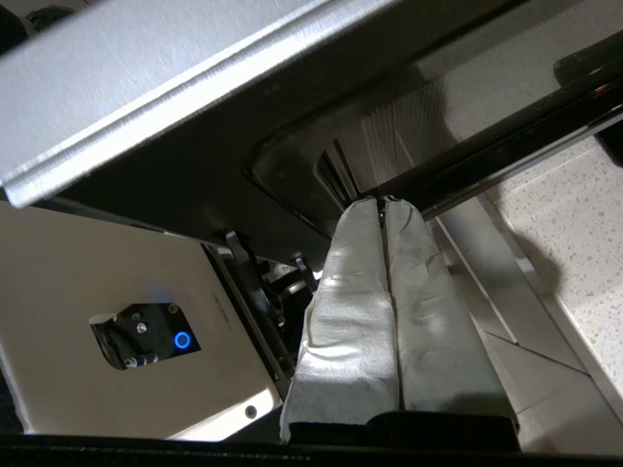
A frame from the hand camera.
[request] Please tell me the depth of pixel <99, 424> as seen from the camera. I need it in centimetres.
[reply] 18.5 centimetres
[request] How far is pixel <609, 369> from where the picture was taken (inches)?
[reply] 11.3 inches
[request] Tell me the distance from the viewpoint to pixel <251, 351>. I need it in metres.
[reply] 0.375 metres
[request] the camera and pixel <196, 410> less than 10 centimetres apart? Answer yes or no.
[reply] No
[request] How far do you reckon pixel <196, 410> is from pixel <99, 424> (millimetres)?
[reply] 76 millimetres
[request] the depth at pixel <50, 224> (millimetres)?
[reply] 232 millimetres
